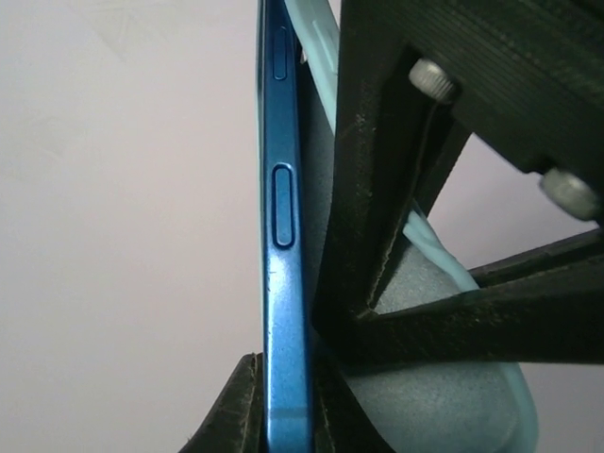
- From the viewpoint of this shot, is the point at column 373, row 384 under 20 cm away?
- Yes
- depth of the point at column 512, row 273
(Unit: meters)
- 0.081 m
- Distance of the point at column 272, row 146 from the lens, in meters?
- 0.095 m
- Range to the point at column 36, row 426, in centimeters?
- 39.8 cm
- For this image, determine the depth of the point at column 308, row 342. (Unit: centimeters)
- 7.5 cm
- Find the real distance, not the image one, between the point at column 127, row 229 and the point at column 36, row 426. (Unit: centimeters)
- 22.5 cm
